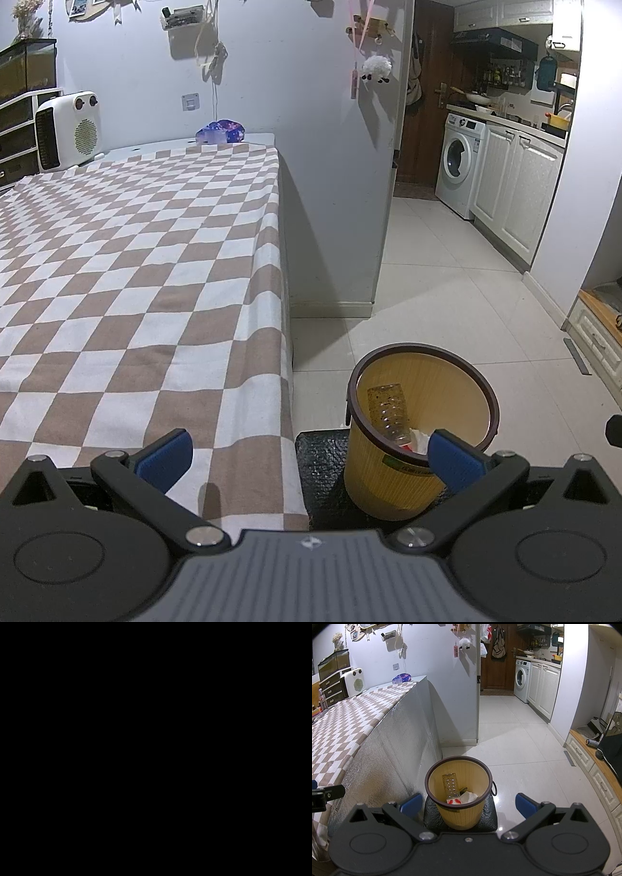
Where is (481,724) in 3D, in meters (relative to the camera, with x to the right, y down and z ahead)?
(0.151, -0.450, 1.843)

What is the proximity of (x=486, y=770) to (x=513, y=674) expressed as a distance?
3.10 metres

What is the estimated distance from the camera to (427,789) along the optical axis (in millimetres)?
475

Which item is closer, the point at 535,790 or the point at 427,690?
the point at 427,690

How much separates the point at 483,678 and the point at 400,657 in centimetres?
238.6

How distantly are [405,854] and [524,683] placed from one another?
112.70 inches

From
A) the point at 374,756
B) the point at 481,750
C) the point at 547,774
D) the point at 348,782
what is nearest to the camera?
the point at 348,782

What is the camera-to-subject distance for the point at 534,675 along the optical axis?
75.32 inches

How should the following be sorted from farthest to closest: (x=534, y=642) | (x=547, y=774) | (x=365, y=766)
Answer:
(x=534, y=642), (x=547, y=774), (x=365, y=766)

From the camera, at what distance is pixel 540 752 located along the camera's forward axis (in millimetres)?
1412

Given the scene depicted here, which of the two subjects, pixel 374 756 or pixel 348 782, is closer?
pixel 348 782

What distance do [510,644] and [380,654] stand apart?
8.988 ft

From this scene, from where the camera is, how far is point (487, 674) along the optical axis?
2.79m

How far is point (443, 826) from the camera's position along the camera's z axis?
634 millimetres

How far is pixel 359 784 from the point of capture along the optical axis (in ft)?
0.84

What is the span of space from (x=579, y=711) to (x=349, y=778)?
1.80 m

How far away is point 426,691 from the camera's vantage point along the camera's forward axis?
936 mm

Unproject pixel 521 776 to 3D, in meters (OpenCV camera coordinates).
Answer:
(0.438, 0.152, 1.179)

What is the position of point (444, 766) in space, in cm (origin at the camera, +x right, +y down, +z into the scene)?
(-11.0, 3.4, 60.1)

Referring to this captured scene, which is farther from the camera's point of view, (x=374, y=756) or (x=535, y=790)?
(x=535, y=790)

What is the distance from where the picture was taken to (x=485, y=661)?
8.503 ft

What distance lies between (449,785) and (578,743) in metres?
1.41

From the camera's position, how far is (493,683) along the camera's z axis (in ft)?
9.64
